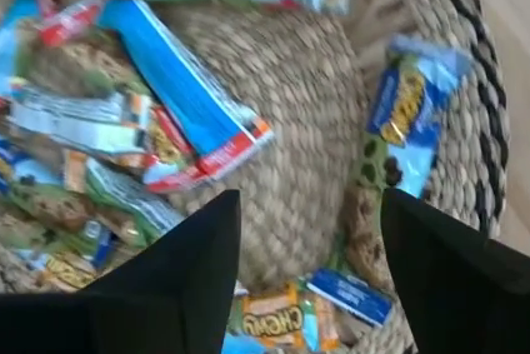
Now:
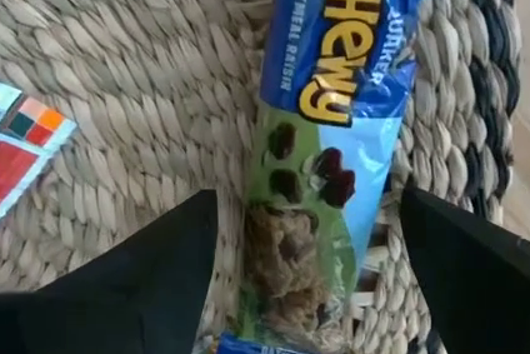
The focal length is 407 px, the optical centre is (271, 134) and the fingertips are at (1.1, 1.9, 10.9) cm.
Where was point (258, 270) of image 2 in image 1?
[346, 220]
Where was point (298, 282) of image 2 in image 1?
[366, 227]
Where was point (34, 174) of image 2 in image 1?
[248, 152]
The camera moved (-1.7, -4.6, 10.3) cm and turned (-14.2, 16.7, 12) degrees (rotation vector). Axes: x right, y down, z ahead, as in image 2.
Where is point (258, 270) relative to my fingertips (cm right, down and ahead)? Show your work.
In image 1: (346, 220)
Lens distortion: small
Corrected for the turn = (346, 220) rotated by (14.2, -16.7, -12) degrees = (232, 113)
Parallax in y = 113 − 270 = -157 px
Pixels from centre = 113 − 134 = -21 px
Depth = (focal length × move down − pixels from centre × move ahead) / parallax = (407 × (-4.6) − (-21) × 10.3) / (-157) = (-1872.2 − (-216.3)) / (-157) = -1655.9 / (-157) = 10.5 cm
Right of the camera = (x − centre x) × depth / focal length = (258 − 271) × 10.5 / 407 = -0.3 cm
Down from the camera = (y − centre y) × depth / focal length = (270 − 134) × 10.5 / 407 = 3.5 cm
Offset = (right, down, depth) − fingertips = (-0.3, 3.5, 10.5) − (1.1, 1.9, 10.9) = (-1.4, 1.6, -0.4) cm
Would the fingertips close on that exact spot? maybe
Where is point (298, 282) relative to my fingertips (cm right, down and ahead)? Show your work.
In image 1: (366, 227)
Lens distortion: small
Corrected for the turn = (366, 227) rotated by (14.2, -16.7, -12) degrees = (251, 115)
Parallax in y = 115 − 282 = -167 px
Pixels from centre = 115 − 134 = -19 px
Depth = (focal length × move down − pixels from centre × move ahead) / parallax = (407 × (-4.6) − (-19) × 10.3) / (-167) = (-1872.2 − (-195.7)) / (-167) = -1676.5 / (-167) = 10.0 cm
Right of the camera = (x − centre x) × depth / focal length = (298 − 271) × 10.0 / 407 = 0.7 cm
Down from the camera = (y − centre y) × depth / focal length = (282 − 134) × 10.0 / 407 = 3.6 cm
Offset = (right, down, depth) − fingertips = (0.7, 3.6, 10.0) − (1.1, 1.9, 10.9) = (-0.4, 1.7, -0.9) cm
Would the fingertips close on that exact spot? maybe
